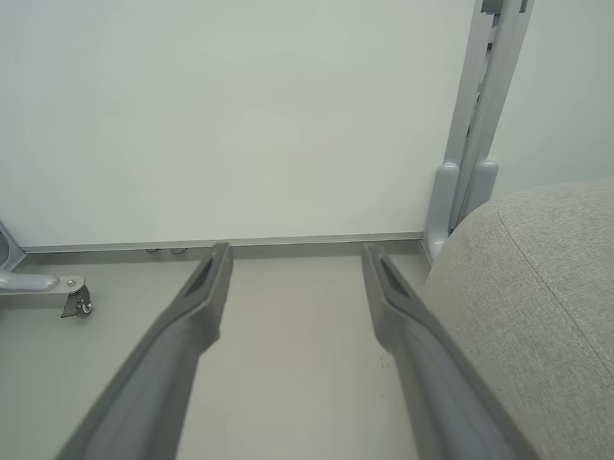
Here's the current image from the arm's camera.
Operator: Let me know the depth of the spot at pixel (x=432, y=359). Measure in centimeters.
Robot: 7.0 centimeters
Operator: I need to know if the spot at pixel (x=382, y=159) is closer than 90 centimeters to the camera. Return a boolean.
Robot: true
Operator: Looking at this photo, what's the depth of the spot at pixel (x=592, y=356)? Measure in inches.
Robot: 8.3 inches
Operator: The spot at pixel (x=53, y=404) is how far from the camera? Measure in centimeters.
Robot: 51.5 centimeters
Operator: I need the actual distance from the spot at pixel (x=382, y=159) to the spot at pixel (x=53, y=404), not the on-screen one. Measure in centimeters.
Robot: 71.2 centimeters
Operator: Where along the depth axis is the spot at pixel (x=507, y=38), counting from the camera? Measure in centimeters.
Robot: 48.0 centimeters
